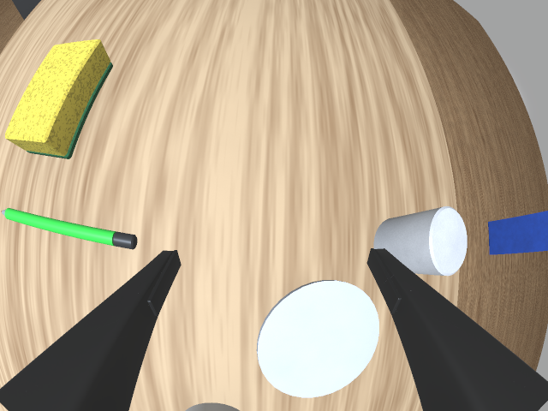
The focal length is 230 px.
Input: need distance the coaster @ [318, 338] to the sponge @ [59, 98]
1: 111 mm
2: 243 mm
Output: 2
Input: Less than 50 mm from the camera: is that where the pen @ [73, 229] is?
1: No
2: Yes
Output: 1
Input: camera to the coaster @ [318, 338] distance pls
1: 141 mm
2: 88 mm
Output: 1
